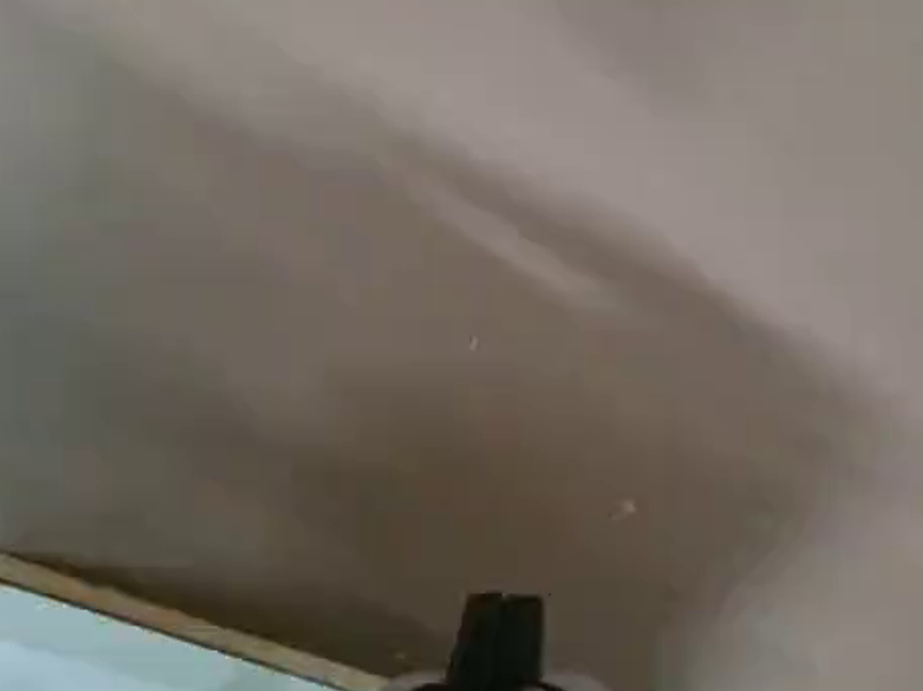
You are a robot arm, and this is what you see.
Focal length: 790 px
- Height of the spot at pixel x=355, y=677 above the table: 0 mm
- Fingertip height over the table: 131 mm
